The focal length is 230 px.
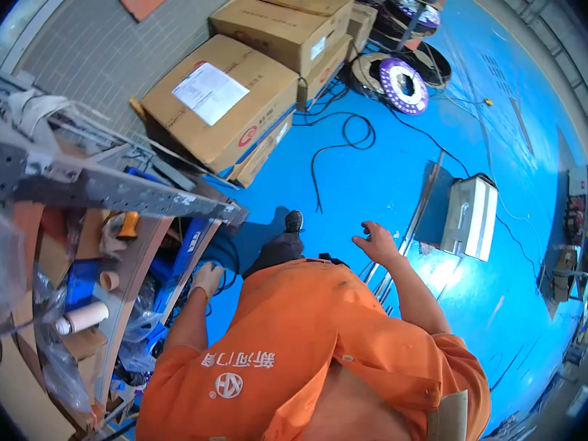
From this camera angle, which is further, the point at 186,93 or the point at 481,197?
the point at 481,197

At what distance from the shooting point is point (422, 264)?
1.34 metres

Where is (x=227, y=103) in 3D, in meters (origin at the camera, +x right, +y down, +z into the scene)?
(-0.252, -0.445, 0.754)

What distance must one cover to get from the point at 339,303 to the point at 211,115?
789 millimetres

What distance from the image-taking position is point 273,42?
722mm

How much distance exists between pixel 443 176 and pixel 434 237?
439 millimetres

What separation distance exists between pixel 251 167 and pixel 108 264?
0.83m

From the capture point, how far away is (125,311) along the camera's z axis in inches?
22.16

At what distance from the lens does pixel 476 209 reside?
107.6cm

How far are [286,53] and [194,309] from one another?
99.0 centimetres

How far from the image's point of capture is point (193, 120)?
752 millimetres

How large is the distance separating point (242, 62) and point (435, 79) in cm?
165.4

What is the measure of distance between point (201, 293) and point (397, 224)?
120.6cm

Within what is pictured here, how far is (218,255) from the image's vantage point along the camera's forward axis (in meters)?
1.23

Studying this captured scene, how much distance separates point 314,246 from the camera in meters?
1.31

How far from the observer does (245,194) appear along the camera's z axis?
4.203 ft

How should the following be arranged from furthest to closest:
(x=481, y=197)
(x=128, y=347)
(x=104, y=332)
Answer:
(x=481, y=197), (x=128, y=347), (x=104, y=332)

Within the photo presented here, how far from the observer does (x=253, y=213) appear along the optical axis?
1.30m

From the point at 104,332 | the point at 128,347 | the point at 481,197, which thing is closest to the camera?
the point at 104,332

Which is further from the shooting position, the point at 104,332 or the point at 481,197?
the point at 481,197

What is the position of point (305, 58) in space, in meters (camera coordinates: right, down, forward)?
(0.056, -0.711, 0.803)

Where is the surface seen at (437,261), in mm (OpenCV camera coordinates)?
(1015, 298, 1346)
